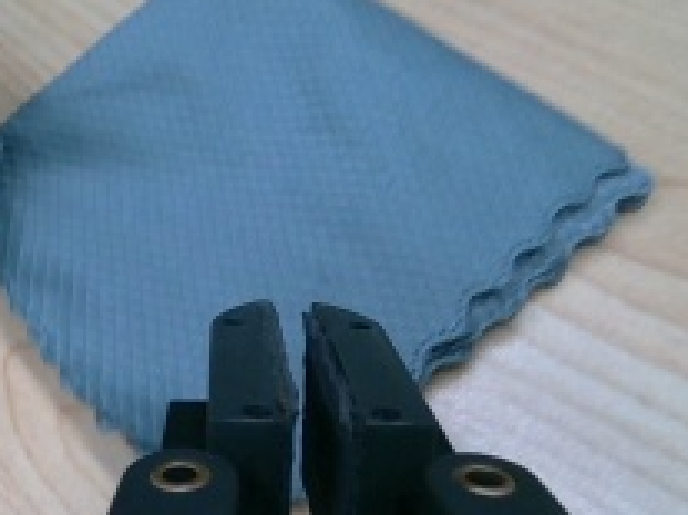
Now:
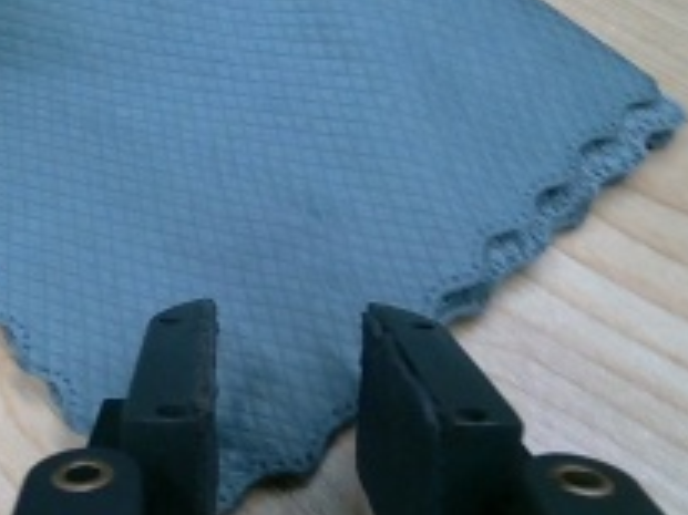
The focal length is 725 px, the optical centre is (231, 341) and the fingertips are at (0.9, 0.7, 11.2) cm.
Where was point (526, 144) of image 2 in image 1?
[506, 213]
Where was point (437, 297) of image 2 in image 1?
[426, 349]
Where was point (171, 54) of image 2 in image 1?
[205, 149]
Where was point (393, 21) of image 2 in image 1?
[389, 111]
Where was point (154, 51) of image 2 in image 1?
[191, 147]
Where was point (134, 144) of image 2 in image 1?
[176, 228]
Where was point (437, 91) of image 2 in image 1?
[427, 169]
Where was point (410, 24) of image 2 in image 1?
[404, 113]
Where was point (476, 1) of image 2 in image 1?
[462, 90]
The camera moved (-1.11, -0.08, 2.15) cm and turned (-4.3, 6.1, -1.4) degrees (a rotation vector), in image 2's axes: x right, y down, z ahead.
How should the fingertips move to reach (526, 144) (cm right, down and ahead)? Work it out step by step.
In image 1: (506, 213)
Lens distortion: small
Corrected for the turn = (506, 213) rotated by (4.3, -6.1, 1.4) degrees = (428, 167)
Shift in x = 428 − 526 = -98 px
Pixels from centre = 428 − 231 = 197 px
Depth = (focal length × move right − pixels from centre × move ahead) / shift = (725 × (-1.11) − 197 × 2.15) / (-98) = (-804.75 − 423.55) / (-98) = -1228.3 / (-98) = 12.5 cm
Right of the camera = (x − centre x) × depth / focal length = (526 − 231) × 12.5 / 725 = 5.1 cm
Down from the camera = (y − centre y) × depth / focal length = (144 − 341) × 12.5 / 725 = -3.4 cm
From the fingertips = (right, down, depth) − fingertips = (5.1, -3.4, 12.5) − (0.9, 0.7, 11.2) = (4.2, -4.1, 1.3) cm
If I closed now, would that point be between the fingertips? no
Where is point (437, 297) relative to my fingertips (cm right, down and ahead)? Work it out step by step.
In image 1: (426, 349)
Lens distortion: small
Corrected for the turn = (426, 349) rotated by (4.3, -6.1, 1.4) degrees = (346, 299)
Shift in x = 346 − 437 = -91 px
Pixels from centre = 346 − 231 = 115 px
Depth = (focal length × move right − pixels from centre × move ahead) / shift = (725 × (-1.11) − 115 × 2.15) / (-91) = (-804.75 − 247.25) / (-91) = -1052 / (-91) = 11.6 cm
Right of the camera = (x − centre x) × depth / focal length = (437 − 231) × 11.6 / 725 = 3.3 cm
Down from the camera = (y − centre y) × depth / focal length = (297 − 341) × 11.6 / 725 = -0.7 cm
From the fingertips = (right, down, depth) − fingertips = (3.3, -0.7, 11.6) − (0.9, 0.7, 11.2) = (2.4, -1.4, 0.4) cm
If I closed now, would that point be between the fingertips? maybe
